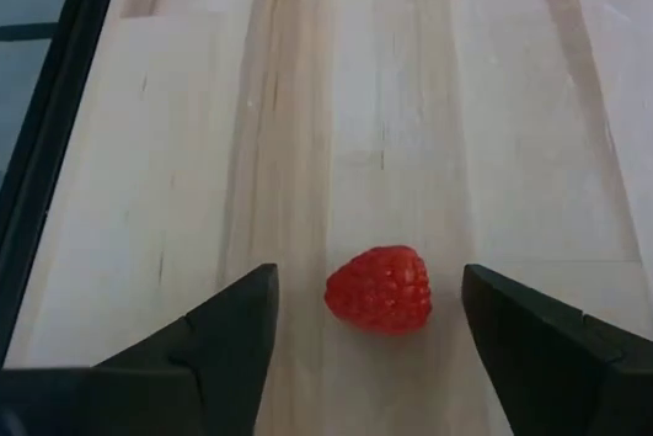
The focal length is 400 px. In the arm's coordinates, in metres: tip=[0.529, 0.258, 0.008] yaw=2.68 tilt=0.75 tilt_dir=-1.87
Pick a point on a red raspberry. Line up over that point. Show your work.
Red raspberry: pixel (376, 296)
Spot straight below the gripper: (382, 281)
Offset right in the image ≈ -0.002 m
Offset up in the image ≈ -0.005 m
Image right, in the arm's axes = (cos(yaw), sin(yaw)) = (cos(2.68), sin(2.68)) = (-0.895, 0.445)
Image up, in the arm's axes = (-sin(yaw), cos(yaw)) = (-0.445, -0.895)
Move = offset right × image right + offset up × image up = -0.002 × (-0.895, 0.445) + (-0.005) × (-0.445, -0.895) = (0.004, 0.004) m
New position = tip + move = (0.529, 0.258) + (0.004, 0.004) = (0.533, 0.262) m
Length of the move = √(0.004² + 0.004²) = 0.006 m
Already lined up (within 0.02 m)? 0.006 < 0.02, so yes
